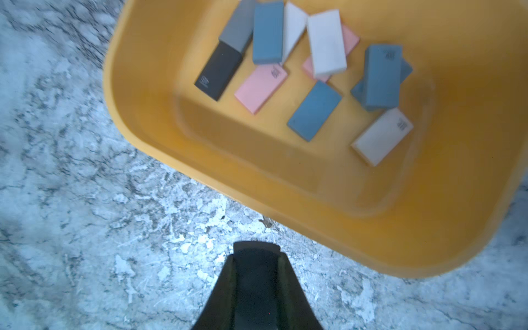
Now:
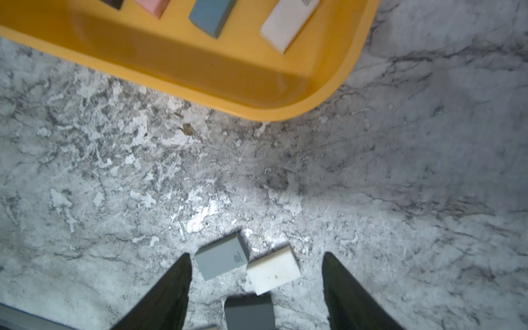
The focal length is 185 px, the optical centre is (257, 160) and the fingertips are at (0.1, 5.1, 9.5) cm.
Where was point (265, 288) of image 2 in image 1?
out of view
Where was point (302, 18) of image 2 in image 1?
[396, 140]
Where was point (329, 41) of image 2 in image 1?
[419, 165]
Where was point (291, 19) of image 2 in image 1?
[385, 140]
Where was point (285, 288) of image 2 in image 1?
out of view
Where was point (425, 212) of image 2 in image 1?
out of view
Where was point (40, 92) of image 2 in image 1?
[125, 160]
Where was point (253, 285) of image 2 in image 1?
out of view
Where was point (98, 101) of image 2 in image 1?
[181, 177]
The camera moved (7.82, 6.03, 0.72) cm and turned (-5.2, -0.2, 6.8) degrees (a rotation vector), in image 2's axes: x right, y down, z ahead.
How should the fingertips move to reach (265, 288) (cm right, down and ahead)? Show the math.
In image 1: out of view, so can't triangulate
Estimated depth ≈ 16.6 cm
Right of the camera ≈ 0.7 cm
Down from the camera ≈ 10.7 cm
From the fingertips = (right, down, depth) - fingertips = (0.7, 10.7, 16.6) - (0.1, 5.1, 9.5) = (0.6, 5.6, 7.1) cm
Between the fingers? no
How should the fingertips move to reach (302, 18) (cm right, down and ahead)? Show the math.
In image 1: (396, 140)
Lens distortion: small
Without the rotation = (396, 140) rotated by (5.2, 0.2, -6.8) degrees = (395, 106)
Disparity in x = 395 - 302 = 93 px
Pixels from centre = 395 - 257 = 138 px
Depth = (focal length × move right - pixels from centre × move ahead) / disparity = (185 × 7.82 - 138 × 0.72) / 93 = (1446.7 - 99.36) / 93 = 1347.34 / 93 = 14.5 cm
Right of the camera ≈ 3.5 cm
Down from the camera ≈ -10.4 cm
From the fingertips = (right, down, depth) - fingertips = (3.5, -10.4, 14.5) - (0.1, 5.1, 9.5) = (3.4, -15.5, 5.0) cm
Between the fingers? no
